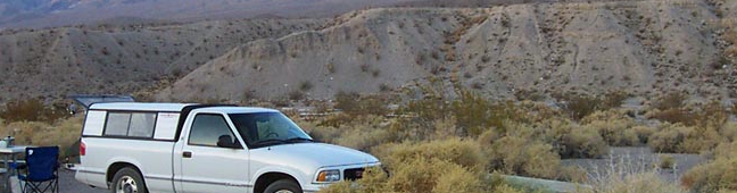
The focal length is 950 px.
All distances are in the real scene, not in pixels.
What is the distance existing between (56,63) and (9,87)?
17.2 ft

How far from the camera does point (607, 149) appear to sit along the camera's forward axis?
84.4 ft

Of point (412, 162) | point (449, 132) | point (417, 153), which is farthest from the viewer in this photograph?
point (449, 132)

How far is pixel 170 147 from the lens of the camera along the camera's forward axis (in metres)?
12.7

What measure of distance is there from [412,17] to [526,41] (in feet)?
31.9

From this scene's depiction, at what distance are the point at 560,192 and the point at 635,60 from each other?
5304 centimetres

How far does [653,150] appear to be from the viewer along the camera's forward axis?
26.8 m

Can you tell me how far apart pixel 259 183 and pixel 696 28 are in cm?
6317

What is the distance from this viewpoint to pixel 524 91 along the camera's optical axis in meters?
60.7

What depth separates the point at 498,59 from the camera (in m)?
67.0

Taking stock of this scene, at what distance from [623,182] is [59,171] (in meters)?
13.1

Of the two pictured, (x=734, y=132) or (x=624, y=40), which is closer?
(x=734, y=132)

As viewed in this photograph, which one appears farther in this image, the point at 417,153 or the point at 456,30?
the point at 456,30

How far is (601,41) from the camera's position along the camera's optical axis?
67.5 meters

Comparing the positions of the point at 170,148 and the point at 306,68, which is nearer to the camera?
the point at 170,148

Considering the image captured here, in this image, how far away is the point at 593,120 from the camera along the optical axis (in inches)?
1389

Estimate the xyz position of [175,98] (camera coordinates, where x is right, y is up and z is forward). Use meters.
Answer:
(-12.99, -0.11, 63.83)

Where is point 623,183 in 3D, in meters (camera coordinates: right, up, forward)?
(2.53, -0.86, 9.44)

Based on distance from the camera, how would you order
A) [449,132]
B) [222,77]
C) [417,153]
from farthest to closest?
[222,77] → [449,132] → [417,153]

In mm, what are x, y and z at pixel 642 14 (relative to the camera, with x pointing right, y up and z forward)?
(20850, 6281, 72879)

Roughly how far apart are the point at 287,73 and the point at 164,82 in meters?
12.8

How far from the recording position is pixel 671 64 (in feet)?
213

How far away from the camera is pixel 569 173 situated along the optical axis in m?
19.3
